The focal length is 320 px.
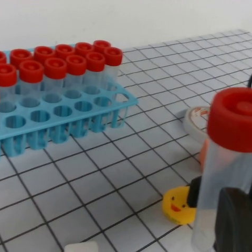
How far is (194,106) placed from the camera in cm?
58.9

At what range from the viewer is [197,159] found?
1.640 ft

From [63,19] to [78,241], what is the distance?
0.416 metres

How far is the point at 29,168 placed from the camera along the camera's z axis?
423mm

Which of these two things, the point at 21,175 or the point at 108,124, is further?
the point at 108,124

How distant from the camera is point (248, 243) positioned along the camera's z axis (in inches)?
3.00

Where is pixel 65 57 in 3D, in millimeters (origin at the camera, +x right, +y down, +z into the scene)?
(-83, -95, 444)

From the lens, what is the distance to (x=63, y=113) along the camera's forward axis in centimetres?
46.2

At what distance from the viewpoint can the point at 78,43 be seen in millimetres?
470

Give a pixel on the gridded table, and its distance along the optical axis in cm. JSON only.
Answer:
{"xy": [113, 173], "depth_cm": 44.4}

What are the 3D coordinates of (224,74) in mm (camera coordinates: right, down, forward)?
(236, -124, 772)

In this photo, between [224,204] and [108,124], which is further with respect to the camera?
[108,124]

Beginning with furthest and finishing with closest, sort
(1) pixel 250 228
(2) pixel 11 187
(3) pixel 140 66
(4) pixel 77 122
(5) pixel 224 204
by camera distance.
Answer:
(3) pixel 140 66 → (4) pixel 77 122 → (2) pixel 11 187 → (5) pixel 224 204 → (1) pixel 250 228

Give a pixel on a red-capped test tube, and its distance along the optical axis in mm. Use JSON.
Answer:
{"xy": [230, 158], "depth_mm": 134}

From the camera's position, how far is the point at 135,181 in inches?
17.35

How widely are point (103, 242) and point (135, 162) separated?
14.0 centimetres

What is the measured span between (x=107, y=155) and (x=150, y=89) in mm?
224

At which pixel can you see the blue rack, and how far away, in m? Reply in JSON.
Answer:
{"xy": [60, 134], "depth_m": 0.461}

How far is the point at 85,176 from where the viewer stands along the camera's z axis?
0.430 meters

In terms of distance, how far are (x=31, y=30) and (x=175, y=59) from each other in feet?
1.174

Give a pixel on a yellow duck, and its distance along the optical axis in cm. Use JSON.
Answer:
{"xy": [178, 206], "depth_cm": 38.4}
